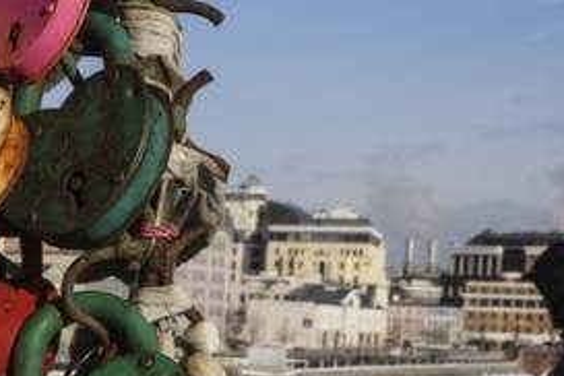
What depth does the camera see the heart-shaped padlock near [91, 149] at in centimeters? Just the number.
99.9
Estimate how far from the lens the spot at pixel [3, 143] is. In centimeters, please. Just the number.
98.6
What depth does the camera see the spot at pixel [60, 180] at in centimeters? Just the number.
100.6
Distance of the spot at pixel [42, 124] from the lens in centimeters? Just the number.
101.9
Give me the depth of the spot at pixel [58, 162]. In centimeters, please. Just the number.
100.9
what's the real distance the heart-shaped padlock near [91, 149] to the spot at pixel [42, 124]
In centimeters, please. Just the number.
3.5
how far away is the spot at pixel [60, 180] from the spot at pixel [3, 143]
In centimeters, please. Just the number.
3.7
